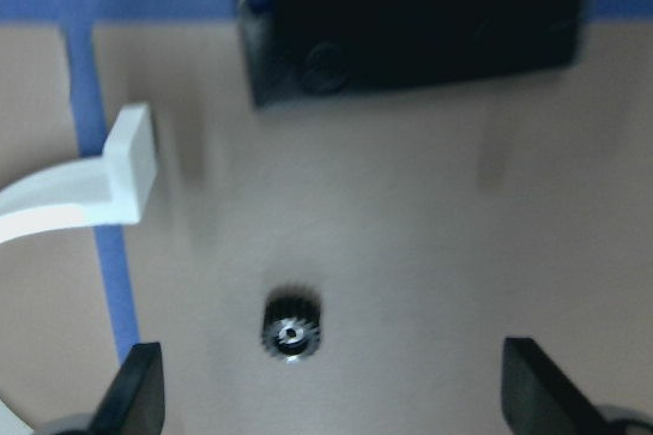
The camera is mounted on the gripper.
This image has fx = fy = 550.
* **jaw tips to the gear at (291, 315) forward along the gripper's axis:** 3.7 centimetres.
* **the gear at (291, 315) side relative to gripper (left/right):** Left.
